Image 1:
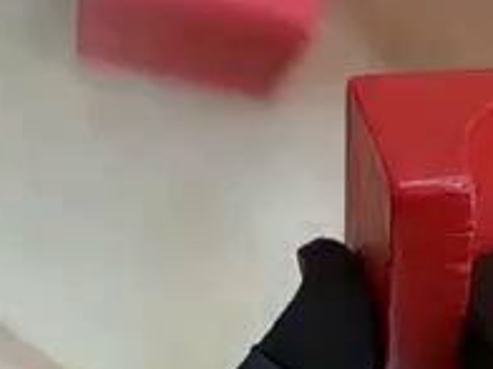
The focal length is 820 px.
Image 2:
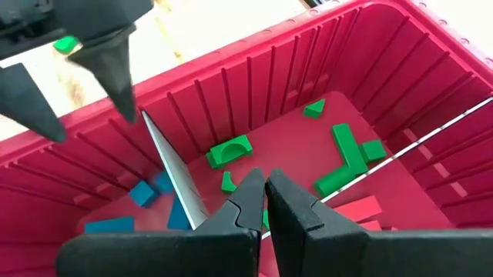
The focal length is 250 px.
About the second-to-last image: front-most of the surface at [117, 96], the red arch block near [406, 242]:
red arch block near [406, 242]
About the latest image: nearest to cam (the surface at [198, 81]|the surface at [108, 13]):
surface at [108, 13]
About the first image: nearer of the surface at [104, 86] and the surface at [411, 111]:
surface at [411, 111]
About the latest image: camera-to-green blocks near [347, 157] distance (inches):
16
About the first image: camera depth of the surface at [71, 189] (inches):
5
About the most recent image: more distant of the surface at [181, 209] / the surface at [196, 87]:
surface at [181, 209]
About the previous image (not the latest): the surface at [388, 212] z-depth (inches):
3
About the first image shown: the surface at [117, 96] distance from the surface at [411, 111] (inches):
2
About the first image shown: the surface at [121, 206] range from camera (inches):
6
